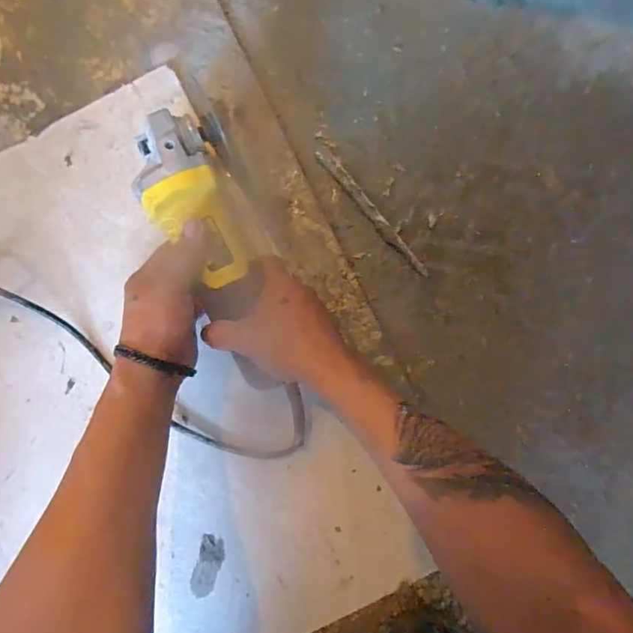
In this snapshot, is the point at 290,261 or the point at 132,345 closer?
the point at 132,345

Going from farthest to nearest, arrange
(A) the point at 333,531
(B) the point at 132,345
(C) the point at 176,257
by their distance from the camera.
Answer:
(A) the point at 333,531
(C) the point at 176,257
(B) the point at 132,345

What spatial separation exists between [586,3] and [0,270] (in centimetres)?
68.9

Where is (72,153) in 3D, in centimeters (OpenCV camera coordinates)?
(-25.8, -17.2, 46.1)

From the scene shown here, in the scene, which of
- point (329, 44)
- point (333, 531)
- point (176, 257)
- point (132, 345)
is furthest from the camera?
point (329, 44)

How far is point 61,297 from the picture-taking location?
45.8cm

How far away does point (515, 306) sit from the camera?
0.47 m

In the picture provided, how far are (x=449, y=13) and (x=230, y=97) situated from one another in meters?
0.25

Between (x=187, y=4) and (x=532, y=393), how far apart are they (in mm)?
571

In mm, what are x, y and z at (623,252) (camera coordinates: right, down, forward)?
(326, -68, 457)

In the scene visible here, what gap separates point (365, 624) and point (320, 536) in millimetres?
109

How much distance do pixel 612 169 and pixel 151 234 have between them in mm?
491

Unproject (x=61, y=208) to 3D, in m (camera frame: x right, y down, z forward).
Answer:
(-0.271, -0.115, 0.464)

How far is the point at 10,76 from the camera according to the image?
1.574ft

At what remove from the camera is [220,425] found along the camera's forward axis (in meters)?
0.45

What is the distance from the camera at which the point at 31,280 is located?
460 millimetres

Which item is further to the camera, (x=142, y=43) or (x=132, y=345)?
(x=142, y=43)

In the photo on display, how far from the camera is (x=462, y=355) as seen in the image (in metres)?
0.47

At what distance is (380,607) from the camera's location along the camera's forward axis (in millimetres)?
446

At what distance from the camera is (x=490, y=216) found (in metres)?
0.47

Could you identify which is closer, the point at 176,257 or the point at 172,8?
the point at 176,257

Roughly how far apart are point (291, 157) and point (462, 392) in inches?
12.33

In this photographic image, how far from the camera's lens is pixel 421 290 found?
471mm
